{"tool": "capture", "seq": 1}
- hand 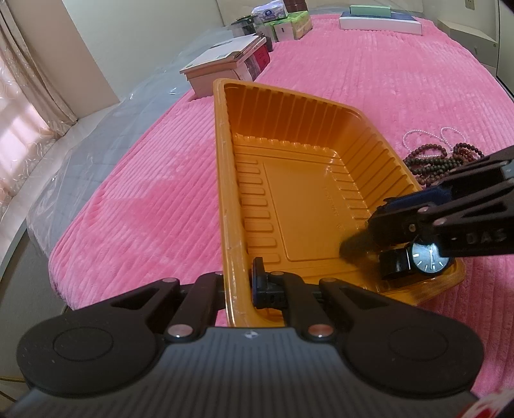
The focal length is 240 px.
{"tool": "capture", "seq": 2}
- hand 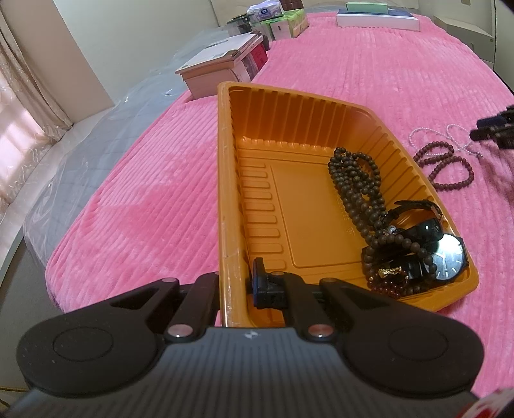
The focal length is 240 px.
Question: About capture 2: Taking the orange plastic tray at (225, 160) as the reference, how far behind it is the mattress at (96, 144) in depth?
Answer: 56.0cm

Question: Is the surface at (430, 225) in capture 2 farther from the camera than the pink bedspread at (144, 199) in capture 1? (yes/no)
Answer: no

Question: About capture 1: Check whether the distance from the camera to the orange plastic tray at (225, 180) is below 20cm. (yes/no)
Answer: yes

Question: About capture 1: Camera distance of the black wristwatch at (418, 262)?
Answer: 15.6cm

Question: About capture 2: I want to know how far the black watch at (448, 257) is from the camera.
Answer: 13.9cm

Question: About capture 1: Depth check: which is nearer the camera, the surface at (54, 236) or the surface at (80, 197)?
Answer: the surface at (54, 236)

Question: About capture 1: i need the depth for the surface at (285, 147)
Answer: 29.5cm

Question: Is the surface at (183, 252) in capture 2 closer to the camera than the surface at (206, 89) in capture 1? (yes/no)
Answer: yes

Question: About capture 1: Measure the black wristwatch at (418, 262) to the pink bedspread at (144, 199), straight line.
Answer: 40.7cm

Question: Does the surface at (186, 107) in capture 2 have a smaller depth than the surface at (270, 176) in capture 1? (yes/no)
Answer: no

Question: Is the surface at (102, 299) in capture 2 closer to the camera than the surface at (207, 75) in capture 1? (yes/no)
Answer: yes

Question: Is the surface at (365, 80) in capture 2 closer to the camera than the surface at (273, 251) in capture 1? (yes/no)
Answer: no

